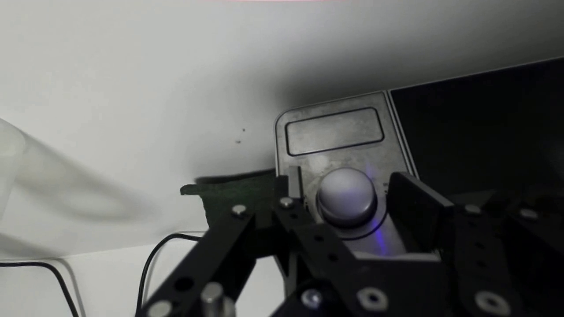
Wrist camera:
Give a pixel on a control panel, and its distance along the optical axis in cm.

(335, 132), 19 cm

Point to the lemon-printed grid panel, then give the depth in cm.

I can't spot any lemon-printed grid panel.

